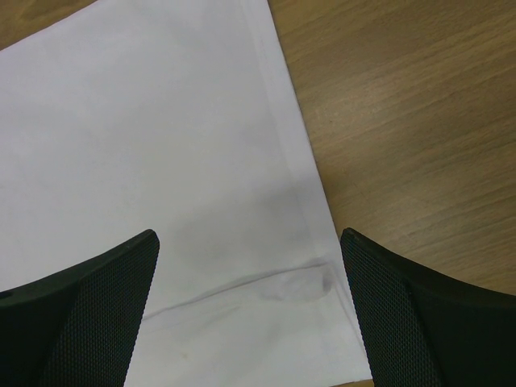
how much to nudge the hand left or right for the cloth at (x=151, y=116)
left 79 millimeters

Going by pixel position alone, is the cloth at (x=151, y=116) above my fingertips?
yes

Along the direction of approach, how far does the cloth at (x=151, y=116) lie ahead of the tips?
127 millimeters

